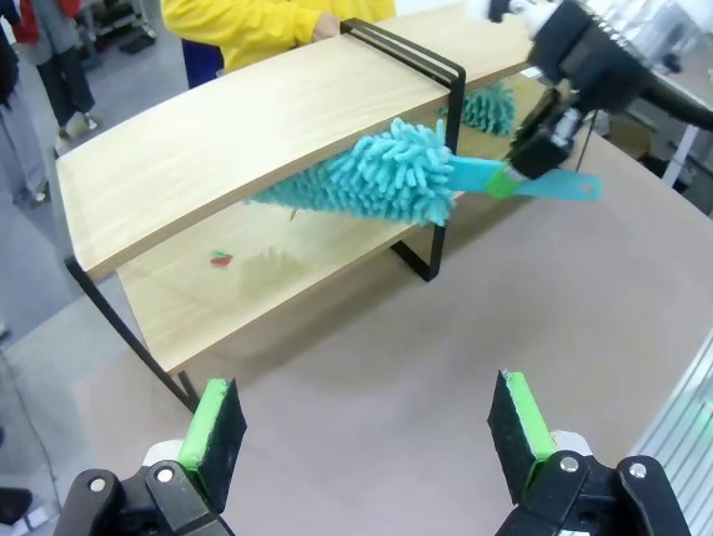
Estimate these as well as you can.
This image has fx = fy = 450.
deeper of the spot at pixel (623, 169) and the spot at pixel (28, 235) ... the spot at pixel (28, 235)
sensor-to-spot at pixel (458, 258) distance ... 744 mm
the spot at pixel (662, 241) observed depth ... 749 mm
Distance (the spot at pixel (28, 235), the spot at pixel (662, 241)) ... 2506 mm
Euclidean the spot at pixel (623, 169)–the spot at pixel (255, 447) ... 919 mm
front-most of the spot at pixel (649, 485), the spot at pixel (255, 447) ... the spot at pixel (649, 485)
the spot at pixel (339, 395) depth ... 610 mm
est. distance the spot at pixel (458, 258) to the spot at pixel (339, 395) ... 305 mm
